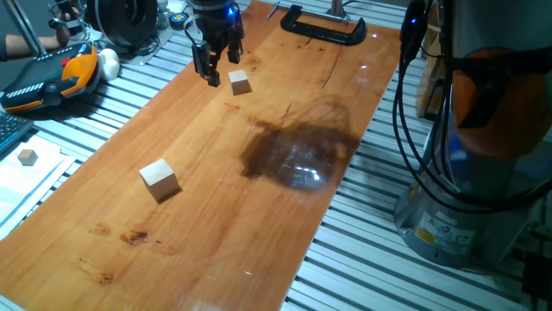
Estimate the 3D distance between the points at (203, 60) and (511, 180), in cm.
57.4
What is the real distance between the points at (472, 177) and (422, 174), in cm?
8.8
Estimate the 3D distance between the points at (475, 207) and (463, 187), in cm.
3.9
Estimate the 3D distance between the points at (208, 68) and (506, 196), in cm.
57.1
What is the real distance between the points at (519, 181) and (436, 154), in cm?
13.6
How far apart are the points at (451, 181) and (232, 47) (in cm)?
50.6
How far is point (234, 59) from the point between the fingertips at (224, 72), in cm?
4.3
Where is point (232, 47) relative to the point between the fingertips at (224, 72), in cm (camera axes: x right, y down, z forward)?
1.7, -5.3, -0.1
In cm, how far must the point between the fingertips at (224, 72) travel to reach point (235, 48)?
5.6
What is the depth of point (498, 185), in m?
0.649
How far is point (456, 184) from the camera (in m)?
0.663
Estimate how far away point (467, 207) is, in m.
0.663
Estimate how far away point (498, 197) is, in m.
0.651
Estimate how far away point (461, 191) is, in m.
0.660
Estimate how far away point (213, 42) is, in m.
0.751
